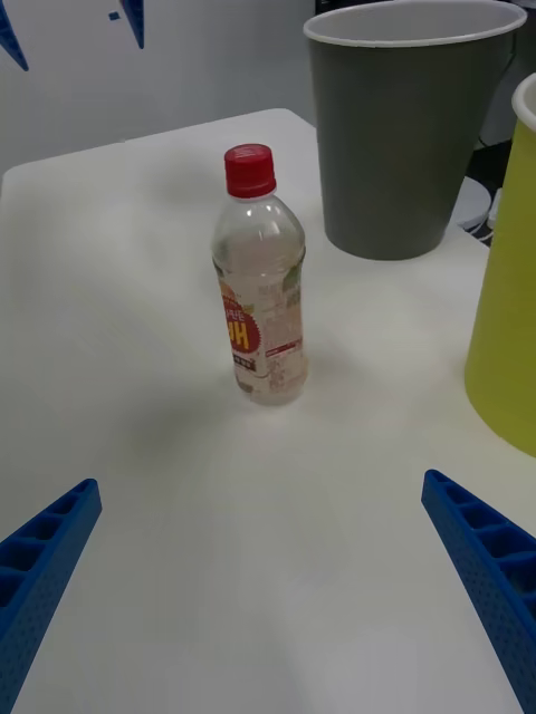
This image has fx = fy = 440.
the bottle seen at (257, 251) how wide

Roughly 0.057 m

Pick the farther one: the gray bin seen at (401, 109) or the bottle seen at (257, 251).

The gray bin

